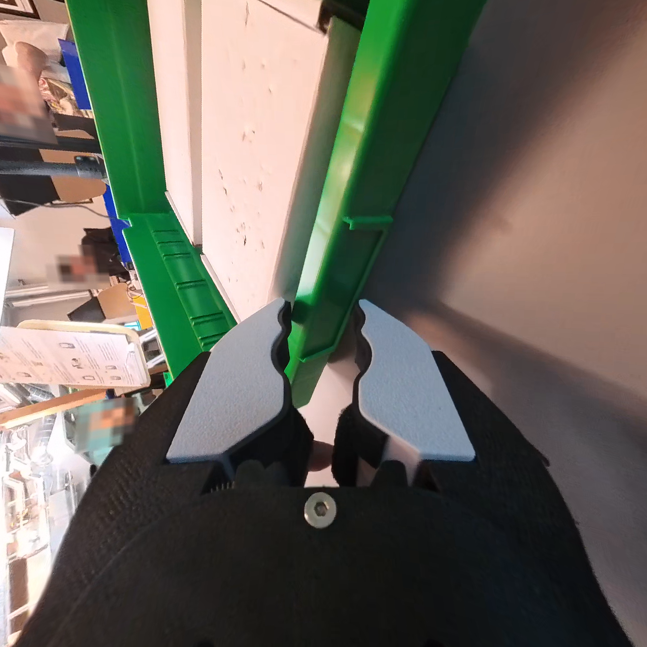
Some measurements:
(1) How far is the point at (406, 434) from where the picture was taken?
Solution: 6.7 centimeters
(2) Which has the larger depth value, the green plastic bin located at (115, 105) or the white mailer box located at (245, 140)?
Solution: The green plastic bin
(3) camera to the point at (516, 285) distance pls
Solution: 10.0 centimeters
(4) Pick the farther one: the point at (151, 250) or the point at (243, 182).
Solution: The point at (151, 250)
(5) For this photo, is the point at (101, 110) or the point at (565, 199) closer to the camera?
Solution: The point at (565, 199)
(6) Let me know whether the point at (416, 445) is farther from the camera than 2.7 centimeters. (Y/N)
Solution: Y
